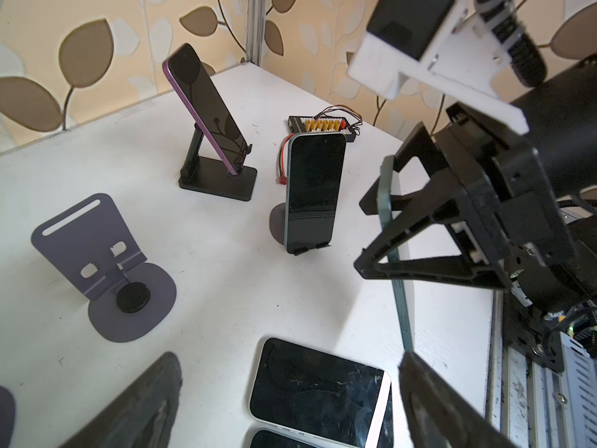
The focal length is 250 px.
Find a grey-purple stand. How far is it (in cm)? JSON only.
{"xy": [129, 290], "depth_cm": 28.3}
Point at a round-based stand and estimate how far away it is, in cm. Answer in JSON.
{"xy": [124, 314], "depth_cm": 27.0}
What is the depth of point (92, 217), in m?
0.206
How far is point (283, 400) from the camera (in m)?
0.244
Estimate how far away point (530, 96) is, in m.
0.128
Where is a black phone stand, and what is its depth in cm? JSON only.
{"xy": [206, 176], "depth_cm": 40.6}
